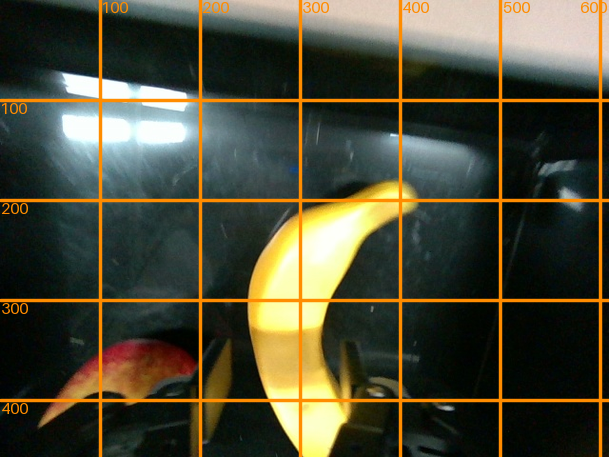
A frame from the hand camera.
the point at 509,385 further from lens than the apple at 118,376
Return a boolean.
True
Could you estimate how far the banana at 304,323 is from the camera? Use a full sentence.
Seen from the camera, the banana at 304,323 lies at a depth of 17.3 cm.
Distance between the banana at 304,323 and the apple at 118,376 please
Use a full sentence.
The distance separating the banana at 304,323 and the apple at 118,376 is roughly 8.7 cm.
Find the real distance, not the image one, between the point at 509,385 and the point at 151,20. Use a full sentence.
distance from the point at 509,385 to the point at 151,20 is roughly 22.7 cm
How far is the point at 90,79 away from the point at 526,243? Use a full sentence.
The distance of the point at 90,79 from the point at 526,243 is about 23.6 cm.
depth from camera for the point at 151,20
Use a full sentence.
The depth of the point at 151,20 is 9.6 cm.
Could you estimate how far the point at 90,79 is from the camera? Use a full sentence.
The point at 90,79 lies at roughly 17.9 cm from the camera.
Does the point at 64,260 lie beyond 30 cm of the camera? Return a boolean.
False
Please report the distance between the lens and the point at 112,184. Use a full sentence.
Seen from the camera, the point at 112,184 lies at a depth of 19.1 cm.
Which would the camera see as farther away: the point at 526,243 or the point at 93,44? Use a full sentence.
Seen from the camera, of the point at 526,243 and the point at 93,44 the further one is the point at 526,243.
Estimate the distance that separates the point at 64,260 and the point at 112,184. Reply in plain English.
Straight-line distance, the point at 64,260 to the point at 112,184: 5.3 cm.
